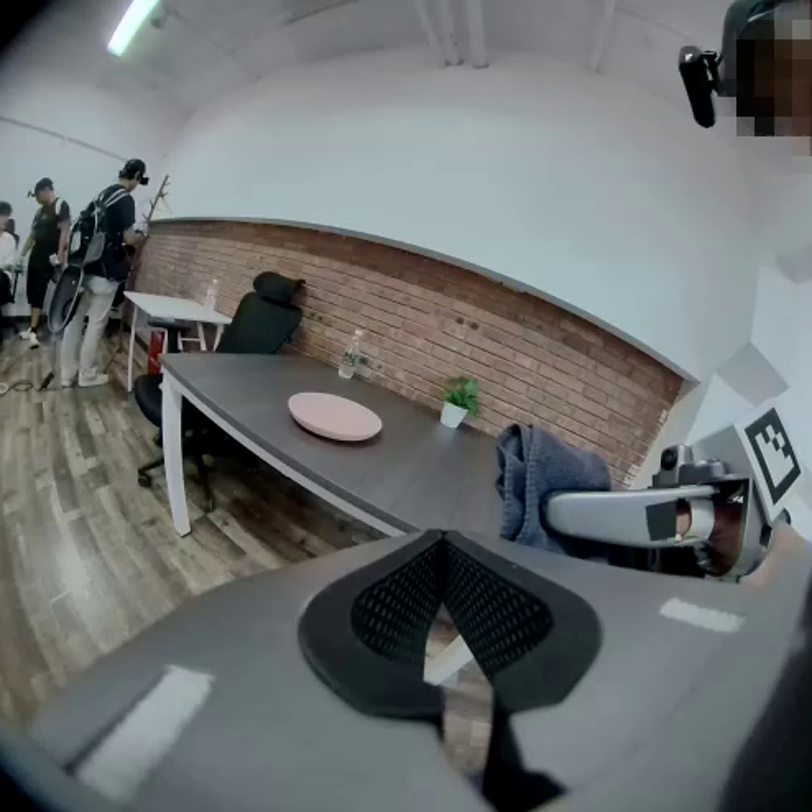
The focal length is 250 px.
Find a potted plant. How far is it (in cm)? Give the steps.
Pixel: (461, 395)
Edges: (459, 377), (459, 423)
Size in pixels = 423 - 377 = 46 px
True size ≈ 19.6 cm
Distance = focal length * true size / size in pixels = 250 * 19.6 / 46 = 106.5 cm
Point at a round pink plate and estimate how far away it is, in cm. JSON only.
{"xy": [329, 416], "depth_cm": 66.1}
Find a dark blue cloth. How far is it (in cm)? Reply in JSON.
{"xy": [538, 462], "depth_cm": 14.6}
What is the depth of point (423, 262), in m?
1.10
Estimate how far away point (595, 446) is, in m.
1.10
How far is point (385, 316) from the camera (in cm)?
117.6
